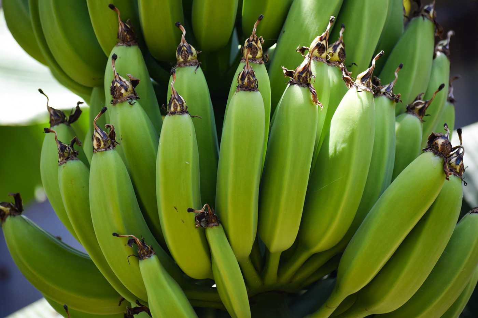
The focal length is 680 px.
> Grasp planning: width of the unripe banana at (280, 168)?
31 mm
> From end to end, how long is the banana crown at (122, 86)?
40 mm
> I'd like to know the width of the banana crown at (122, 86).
23 mm
